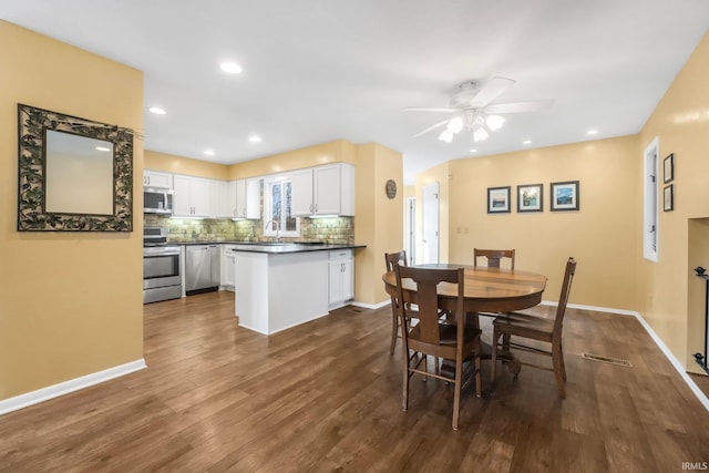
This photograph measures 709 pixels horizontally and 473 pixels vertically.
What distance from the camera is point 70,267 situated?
2242 millimetres

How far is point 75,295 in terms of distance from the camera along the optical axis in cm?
227

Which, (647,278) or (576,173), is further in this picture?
(576,173)

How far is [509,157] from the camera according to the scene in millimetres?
5148

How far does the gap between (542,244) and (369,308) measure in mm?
2976

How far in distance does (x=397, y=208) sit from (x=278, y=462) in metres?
4.13

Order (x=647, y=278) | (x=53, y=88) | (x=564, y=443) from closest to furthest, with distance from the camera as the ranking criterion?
(x=564, y=443) < (x=53, y=88) < (x=647, y=278)

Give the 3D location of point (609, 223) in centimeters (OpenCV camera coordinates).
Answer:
(371, -19, 440)

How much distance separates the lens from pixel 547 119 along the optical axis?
364 centimetres

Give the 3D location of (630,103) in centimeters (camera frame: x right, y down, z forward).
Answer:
(292, -140, 319)

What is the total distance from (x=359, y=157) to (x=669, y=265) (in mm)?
3794

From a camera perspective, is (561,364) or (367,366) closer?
(561,364)

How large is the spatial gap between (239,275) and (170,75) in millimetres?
2206

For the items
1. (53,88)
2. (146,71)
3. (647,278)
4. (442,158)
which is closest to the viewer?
(53,88)

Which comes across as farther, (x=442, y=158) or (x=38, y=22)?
(x=442, y=158)

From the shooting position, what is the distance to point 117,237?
247 centimetres

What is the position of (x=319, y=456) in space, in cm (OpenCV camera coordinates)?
(-19, 117, 161)

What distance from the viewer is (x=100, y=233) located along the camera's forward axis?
238 centimetres

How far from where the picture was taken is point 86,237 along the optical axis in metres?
2.32

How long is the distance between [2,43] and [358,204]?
12.3ft

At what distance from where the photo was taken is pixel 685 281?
250cm

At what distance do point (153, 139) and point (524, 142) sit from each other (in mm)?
5601

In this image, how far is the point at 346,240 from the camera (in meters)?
4.95
